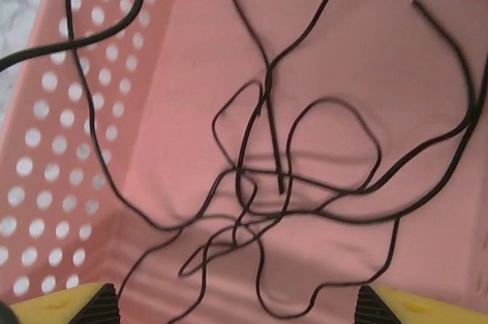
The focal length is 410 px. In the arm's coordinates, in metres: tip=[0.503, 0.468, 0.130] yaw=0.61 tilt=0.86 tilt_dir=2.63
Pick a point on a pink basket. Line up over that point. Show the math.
Pink basket: at (481, 249)
Going straight down, the gripper lands at: (343, 289)
Error right in the image ≈ 0.056 m
Error up in the image ≈ 0.015 m
Image right, in the arm's axes = (cos(yaw), sin(yaw)) = (cos(0.61), sin(0.61)) = (0.820, 0.573)
Image up, in the arm's axes = (-sin(yaw), cos(yaw)) = (-0.573, 0.820)
Move = error right × image right + error up × image up = 0.056 × (0.820, 0.573) + 0.015 × (-0.573, 0.820) = (0.037, 0.044) m
Goal = tip + move = (0.503, 0.468) + (0.037, 0.044) = (0.540, 0.512) m
Distance to move = √(0.037² + 0.044²) = 0.057 m
Lined up before moving (within 0.02 m)? 0.057 ≥ 0.02, so no
